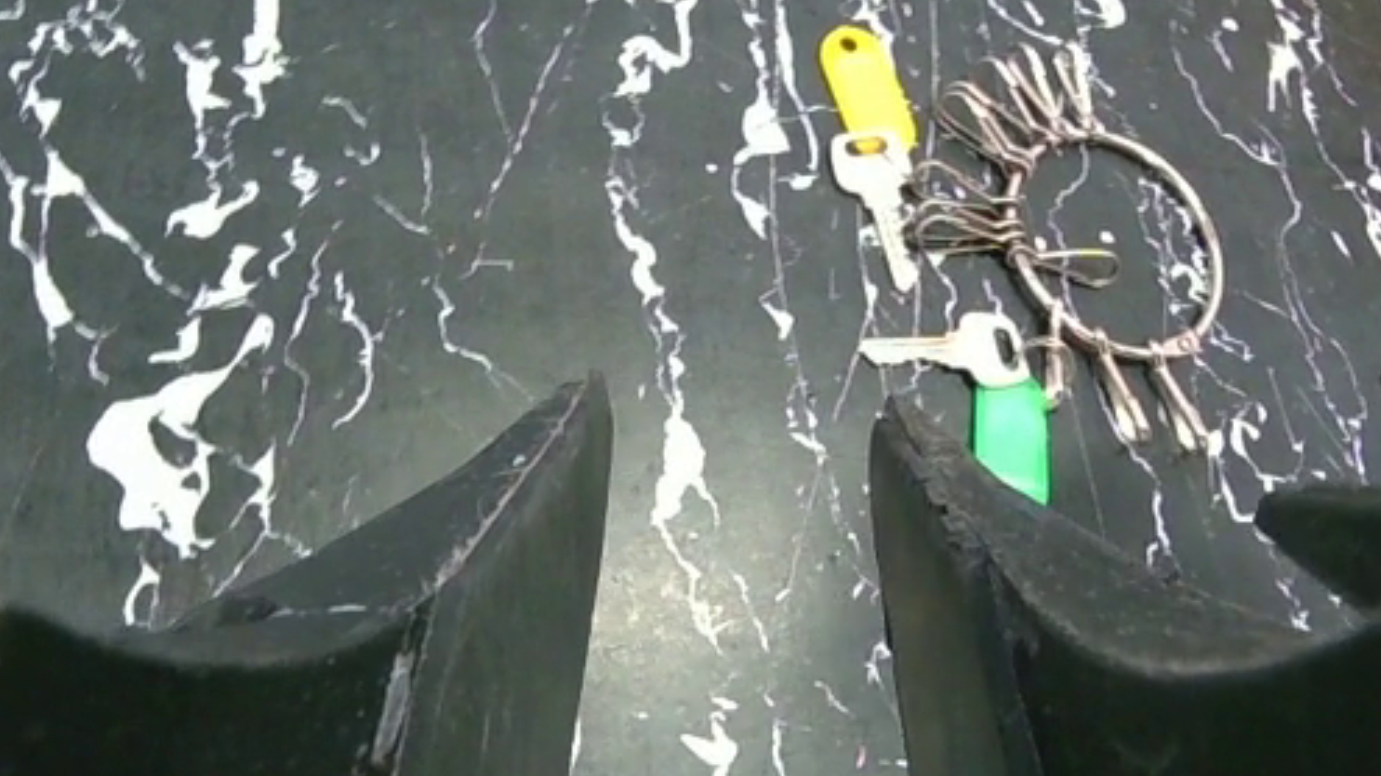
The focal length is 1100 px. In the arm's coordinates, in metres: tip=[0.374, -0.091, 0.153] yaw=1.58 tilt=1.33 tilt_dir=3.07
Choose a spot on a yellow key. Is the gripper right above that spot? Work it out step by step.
Yellow key: pixel (857, 62)
Spot straight below the gripper: (562, 580)
Offset right in the image: about 0.082 m
Offset up in the image: about 0.168 m
Image right, in the arm's axes = (cos(yaw), sin(yaw)) = (cos(1.58), sin(1.58)) = (-0.009, 1.000)
Image up, in the arm's axes = (-sin(yaw), cos(yaw)) = (-1.000, -0.009)
Move = offset right * image right + offset up * image up = 0.082 * (-0.009, 1.000) + 0.168 * (-1.000, -0.009) = (-0.169, 0.080) m
New position = tip + move = (0.374, -0.091) + (-0.169, 0.080) = (0.205, -0.011) m
Length of the move = sqrt((-0.169)^2 + 0.080^2) = 0.187 m
Lined up (within 0.02 m)? 0.187 >= 0.02, so no
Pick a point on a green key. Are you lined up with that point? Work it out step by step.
Green key: pixel (1011, 445)
Spot straight below the gripper: (562, 580)
Offset right in the image: about 0.125 m
Offset up in the image: about 0.045 m
Image right, in the arm's axes = (cos(yaw), sin(yaw)) = (cos(1.58), sin(1.58)) = (-0.009, 1.000)
Image up, in the arm's axes = (-sin(yaw), cos(yaw)) = (-1.000, -0.009)
Move = offset right * image right + offset up * image up = 0.125 * (-0.009, 1.000) + 0.045 * (-1.000, -0.009) = (-0.046, 0.125) m
New position = tip + move = (0.374, -0.091) + (-0.046, 0.125) = (0.328, 0.034) m
Length of the move = sqrt((-0.046)^2 + 0.125^2) = 0.133 m
Lined up (within 0.02 m)? 0.133 >= 0.02, so no
